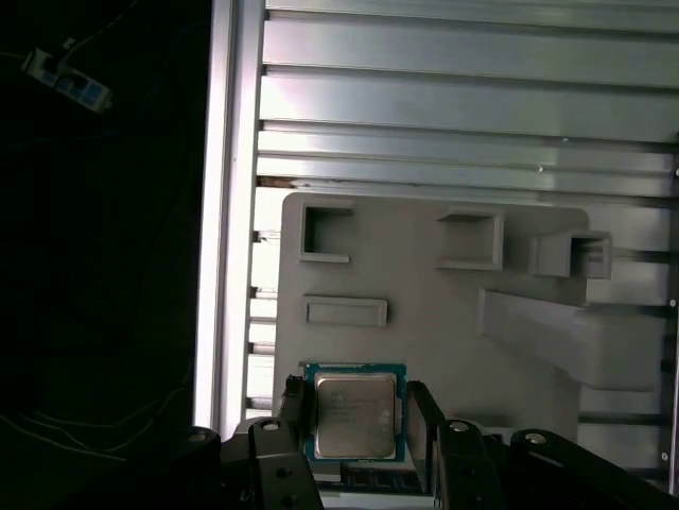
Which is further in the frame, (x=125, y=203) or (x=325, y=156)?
(x=125, y=203)

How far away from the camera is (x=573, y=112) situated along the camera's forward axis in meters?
0.30

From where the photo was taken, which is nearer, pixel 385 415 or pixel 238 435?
pixel 238 435

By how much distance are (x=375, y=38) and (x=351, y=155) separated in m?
0.09

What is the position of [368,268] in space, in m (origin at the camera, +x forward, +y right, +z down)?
(0.294, 0.022, 0.004)

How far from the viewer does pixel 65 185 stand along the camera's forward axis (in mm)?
1117

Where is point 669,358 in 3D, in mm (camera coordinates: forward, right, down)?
(297, 238, 68)

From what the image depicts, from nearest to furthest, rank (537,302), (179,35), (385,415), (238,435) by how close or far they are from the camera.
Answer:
(238,435) → (385,415) → (537,302) → (179,35)

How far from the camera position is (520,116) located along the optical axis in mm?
300

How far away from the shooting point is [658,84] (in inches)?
11.79

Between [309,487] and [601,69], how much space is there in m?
0.34

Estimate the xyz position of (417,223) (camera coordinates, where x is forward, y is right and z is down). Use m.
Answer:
(0.294, 0.056, -0.027)

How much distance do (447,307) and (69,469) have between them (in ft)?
4.24

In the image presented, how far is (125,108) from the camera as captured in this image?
111.7cm

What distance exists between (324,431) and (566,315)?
11.3 centimetres

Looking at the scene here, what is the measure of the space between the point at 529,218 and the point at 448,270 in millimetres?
69

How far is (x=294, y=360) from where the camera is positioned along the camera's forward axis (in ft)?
0.96

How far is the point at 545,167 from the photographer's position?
0.30 metres

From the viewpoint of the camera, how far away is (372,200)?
0.29 metres

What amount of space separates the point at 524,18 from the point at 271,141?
7.98 inches

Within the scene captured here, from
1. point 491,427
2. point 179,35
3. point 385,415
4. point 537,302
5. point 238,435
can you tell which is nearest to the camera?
point 238,435

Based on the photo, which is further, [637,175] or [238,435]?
[637,175]

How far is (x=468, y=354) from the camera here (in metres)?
0.29
